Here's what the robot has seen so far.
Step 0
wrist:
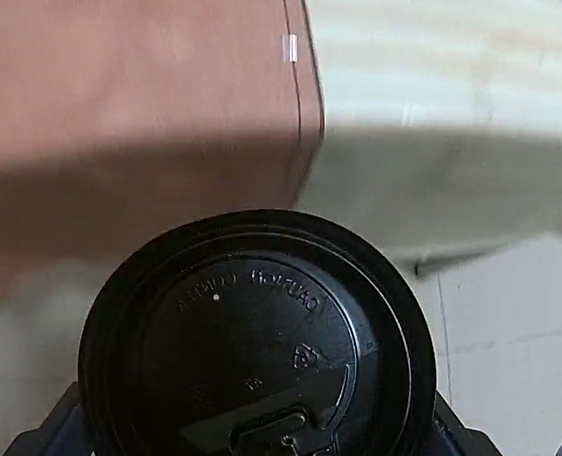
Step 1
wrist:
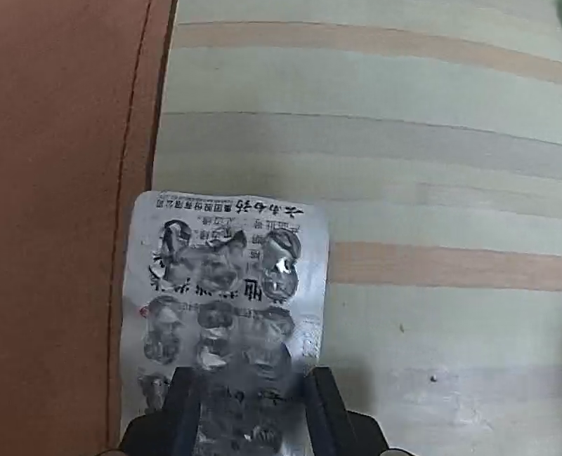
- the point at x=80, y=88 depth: 14.2cm
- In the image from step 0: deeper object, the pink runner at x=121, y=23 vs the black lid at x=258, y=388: The pink runner
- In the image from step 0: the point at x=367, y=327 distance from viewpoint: 10.4cm
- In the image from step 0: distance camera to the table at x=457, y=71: 22.0cm
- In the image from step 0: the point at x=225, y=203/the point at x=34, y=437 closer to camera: The point at x=34, y=437
